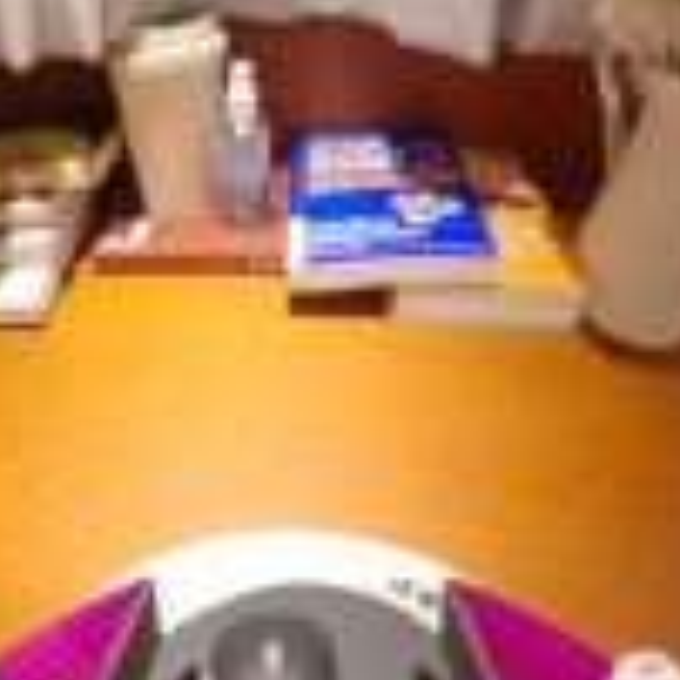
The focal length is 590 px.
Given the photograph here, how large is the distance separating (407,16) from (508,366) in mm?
252

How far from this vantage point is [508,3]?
38.1 cm

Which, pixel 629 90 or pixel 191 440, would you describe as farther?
pixel 629 90

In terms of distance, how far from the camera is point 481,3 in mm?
312

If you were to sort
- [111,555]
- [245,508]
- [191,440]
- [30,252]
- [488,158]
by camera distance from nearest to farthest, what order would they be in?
1. [111,555]
2. [245,508]
3. [191,440]
4. [30,252]
5. [488,158]

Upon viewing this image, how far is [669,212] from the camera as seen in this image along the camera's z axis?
0.363m

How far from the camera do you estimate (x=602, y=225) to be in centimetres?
41.5

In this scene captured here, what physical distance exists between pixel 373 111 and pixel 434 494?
14.52 inches

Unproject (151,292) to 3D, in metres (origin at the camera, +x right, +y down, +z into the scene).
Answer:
(-0.146, -0.038, 0.442)

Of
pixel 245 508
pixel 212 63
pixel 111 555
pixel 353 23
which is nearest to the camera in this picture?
pixel 111 555

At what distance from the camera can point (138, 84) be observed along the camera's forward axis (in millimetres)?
373

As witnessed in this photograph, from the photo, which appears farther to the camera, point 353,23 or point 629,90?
point 353,23

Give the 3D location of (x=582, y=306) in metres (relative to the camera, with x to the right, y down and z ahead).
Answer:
(0.187, -0.027, 0.427)

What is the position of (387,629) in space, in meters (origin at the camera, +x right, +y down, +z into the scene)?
(0.026, 0.143, 0.268)

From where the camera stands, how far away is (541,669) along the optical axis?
104mm

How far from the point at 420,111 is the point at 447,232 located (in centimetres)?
18.9

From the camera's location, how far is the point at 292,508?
0.318 metres

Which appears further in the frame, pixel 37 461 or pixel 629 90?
pixel 629 90

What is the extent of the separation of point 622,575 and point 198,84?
0.423 metres

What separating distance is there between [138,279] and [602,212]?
1.212ft

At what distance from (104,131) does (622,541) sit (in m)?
0.485

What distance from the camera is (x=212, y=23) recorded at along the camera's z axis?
0.379 m

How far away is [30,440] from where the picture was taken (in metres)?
0.336
